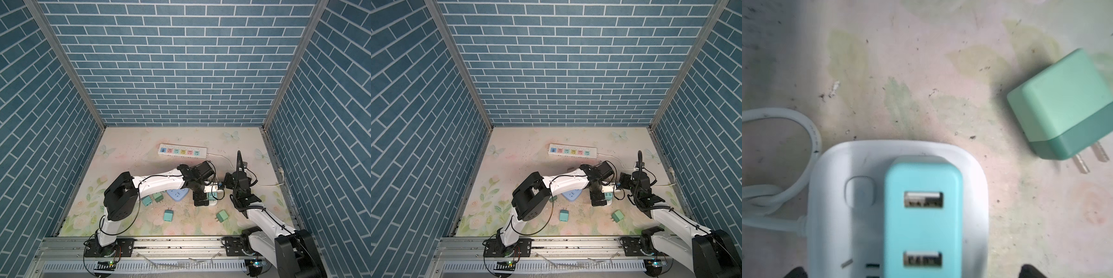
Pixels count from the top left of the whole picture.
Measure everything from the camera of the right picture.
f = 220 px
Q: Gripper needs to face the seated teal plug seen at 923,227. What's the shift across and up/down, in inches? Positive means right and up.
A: 0.1, 1.4
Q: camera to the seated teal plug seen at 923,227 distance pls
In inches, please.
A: 2.7
